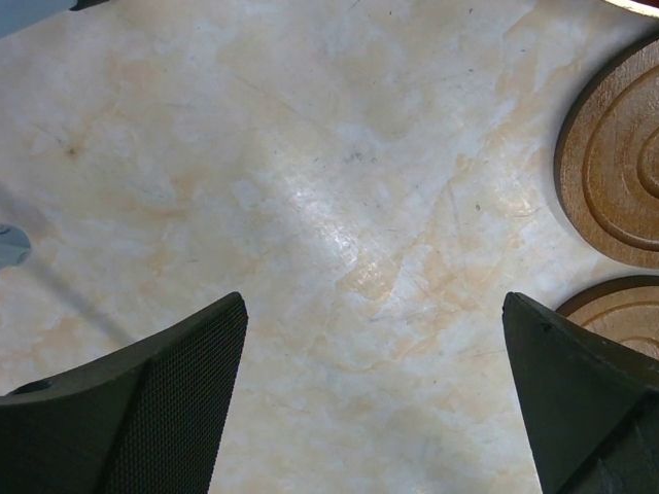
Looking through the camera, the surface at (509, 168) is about 21 centimetres away.
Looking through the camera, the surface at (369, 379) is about 28 centimetres away.
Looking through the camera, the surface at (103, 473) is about 7 centimetres away.
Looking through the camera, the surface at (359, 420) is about 29 centimetres away.
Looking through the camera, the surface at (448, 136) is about 21 centimetres away.
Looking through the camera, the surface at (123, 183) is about 25 centimetres away.
